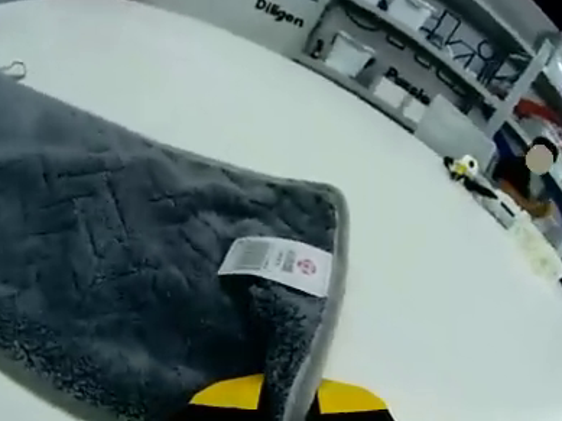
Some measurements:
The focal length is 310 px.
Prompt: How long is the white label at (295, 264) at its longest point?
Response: Estimated 4.9 centimetres.

